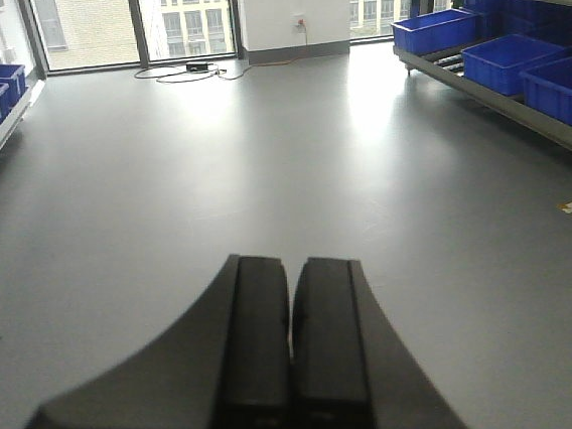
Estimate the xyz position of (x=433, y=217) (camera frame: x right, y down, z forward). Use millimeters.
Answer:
(535, 8, 1818)

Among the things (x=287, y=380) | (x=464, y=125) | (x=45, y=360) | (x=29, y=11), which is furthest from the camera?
(x=29, y=11)

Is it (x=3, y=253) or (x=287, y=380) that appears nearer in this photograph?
(x=287, y=380)

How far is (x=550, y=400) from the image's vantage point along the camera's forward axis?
113.5 centimetres

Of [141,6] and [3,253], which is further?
[141,6]

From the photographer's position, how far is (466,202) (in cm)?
188.9

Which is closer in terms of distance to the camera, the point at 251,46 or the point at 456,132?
the point at 456,132

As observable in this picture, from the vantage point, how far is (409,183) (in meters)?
2.05

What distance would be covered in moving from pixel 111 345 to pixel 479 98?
6.559 feet

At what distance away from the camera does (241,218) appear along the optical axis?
189.7 cm

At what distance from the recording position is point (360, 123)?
2.71 m

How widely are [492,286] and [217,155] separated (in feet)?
4.72

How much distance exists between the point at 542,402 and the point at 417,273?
499 millimetres

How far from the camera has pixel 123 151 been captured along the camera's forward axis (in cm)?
258.0

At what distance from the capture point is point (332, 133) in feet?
8.52

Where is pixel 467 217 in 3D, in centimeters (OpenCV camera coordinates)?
(65.1, 0.8, 180.3)

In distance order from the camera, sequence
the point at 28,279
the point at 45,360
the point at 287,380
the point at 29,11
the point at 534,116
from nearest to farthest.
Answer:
the point at 287,380
the point at 45,360
the point at 28,279
the point at 534,116
the point at 29,11

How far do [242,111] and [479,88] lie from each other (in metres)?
1.36

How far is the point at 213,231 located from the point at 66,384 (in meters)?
0.72

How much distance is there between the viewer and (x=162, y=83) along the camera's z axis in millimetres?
3764

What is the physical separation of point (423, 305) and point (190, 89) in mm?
2635

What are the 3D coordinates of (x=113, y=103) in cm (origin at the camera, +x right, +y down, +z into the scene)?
(-118.3, -76.3, 335.7)

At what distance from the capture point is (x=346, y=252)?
167.0 cm
